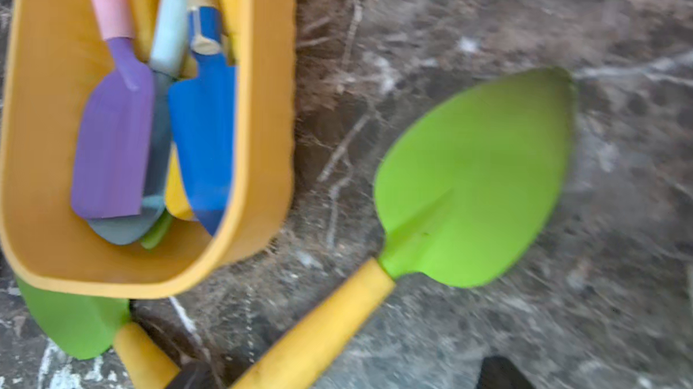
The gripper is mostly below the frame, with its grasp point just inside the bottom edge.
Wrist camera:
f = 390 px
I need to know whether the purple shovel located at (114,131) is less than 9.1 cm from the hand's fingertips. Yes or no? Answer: no
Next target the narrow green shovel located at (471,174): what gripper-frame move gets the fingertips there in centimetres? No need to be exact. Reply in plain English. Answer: Relative to the jaws and in their own frame, the narrow green shovel located at (471,174) is 6 cm to the right, 0 cm up and 10 cm forward.
